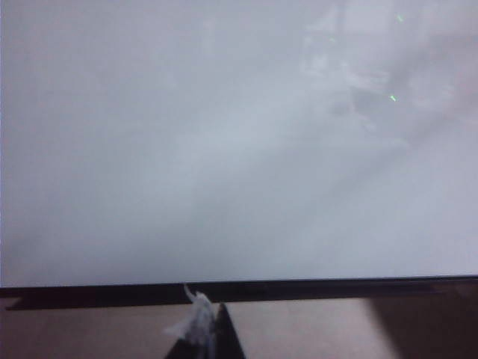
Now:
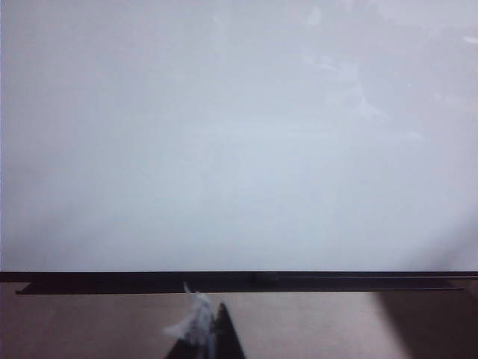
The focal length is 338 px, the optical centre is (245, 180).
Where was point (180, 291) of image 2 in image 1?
[171, 300]
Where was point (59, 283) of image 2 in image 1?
[47, 296]
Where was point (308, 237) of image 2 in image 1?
[297, 243]
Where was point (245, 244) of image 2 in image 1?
[235, 251]
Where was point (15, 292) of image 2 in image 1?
[5, 308]
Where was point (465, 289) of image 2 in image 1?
[449, 289]
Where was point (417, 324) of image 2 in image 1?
[405, 326]
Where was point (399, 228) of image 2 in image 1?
[385, 232]
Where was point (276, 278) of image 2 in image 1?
[267, 284]
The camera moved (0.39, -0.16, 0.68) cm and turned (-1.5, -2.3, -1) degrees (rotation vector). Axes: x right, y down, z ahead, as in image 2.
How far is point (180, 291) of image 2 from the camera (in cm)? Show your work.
In image 1: (171, 300)
Lens distortion: small
Corrected for the turn = (171, 300) rotated by (1.5, 2.3, 1) degrees = (184, 288)
Shift in x = 184 - 180 = 4 px, too small to triangulate
Estimated depth ≈ 41.9 cm
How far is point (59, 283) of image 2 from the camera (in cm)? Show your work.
In image 1: (47, 296)
Lens distortion: small
Corrected for the turn = (47, 296) rotated by (1.5, 2.3, 1) degrees = (65, 281)
Shift in x = 65 - 59 = 6 px, too small to triangulate
Estimated depth ≈ 40.7 cm
